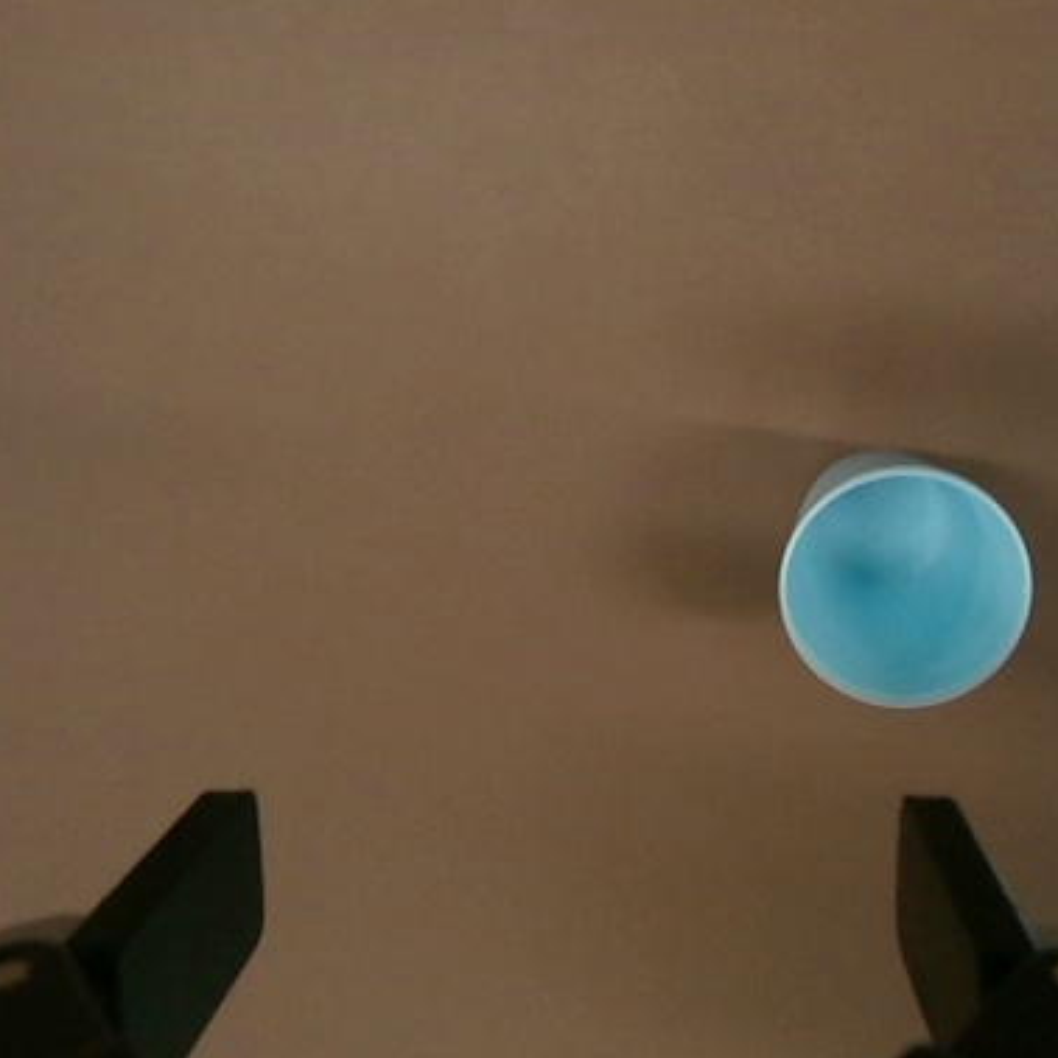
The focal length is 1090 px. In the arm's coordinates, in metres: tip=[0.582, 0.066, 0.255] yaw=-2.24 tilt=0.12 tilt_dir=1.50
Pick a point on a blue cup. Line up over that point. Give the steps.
Blue cup: pixel (908, 583)
Where the gripper would land: (684, 507)
Offset right in the picture ≈ 0.084 m
Offset up in the picture ≈ -0.029 m
Picture right, in the arm's axes = (cos(yaw), sin(yaw)) = (cos(-2.24), sin(-2.24)) = (-0.620, -0.784)
Picture up, in the arm's axes = (-sin(yaw), cos(yaw)) = (0.784, -0.620)
Move = offset right × picture right + offset up × picture up = 0.084 × (-0.620, -0.784) + (-0.029) × (0.784, -0.620) = (-0.075, -0.048) m
New position = tip + move = (0.582, 0.066) + (-0.075, -0.048) = (0.507, 0.018) m
Distance to move = √((-0.075)² + (-0.048)²) = 0.089 m
Lined up before moving (within 0.02 m)? 0.089 ≥ 0.02, so no
